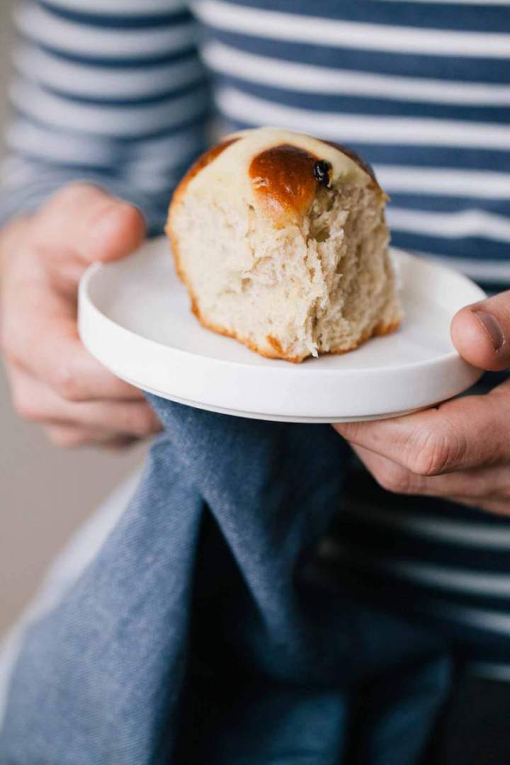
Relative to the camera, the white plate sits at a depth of 461 mm.
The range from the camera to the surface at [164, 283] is 579 mm.
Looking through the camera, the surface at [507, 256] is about 657 mm away.
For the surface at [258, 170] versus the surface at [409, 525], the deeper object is the surface at [409, 525].
